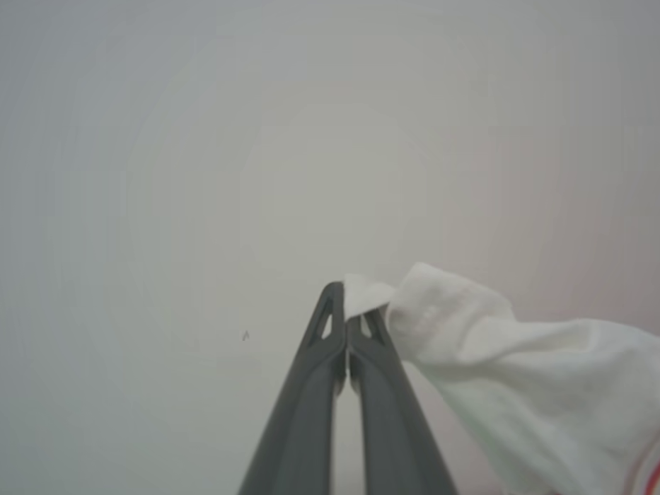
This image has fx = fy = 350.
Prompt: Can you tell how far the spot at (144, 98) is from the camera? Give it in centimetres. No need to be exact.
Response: 35 cm

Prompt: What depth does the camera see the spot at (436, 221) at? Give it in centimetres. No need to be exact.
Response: 37 cm

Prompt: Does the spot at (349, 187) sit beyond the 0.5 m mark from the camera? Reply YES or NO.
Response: NO

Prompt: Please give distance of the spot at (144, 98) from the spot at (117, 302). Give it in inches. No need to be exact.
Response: 8 in

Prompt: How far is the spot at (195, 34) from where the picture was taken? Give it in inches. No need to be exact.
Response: 14 in

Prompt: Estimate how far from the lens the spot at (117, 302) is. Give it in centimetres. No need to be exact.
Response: 36 cm

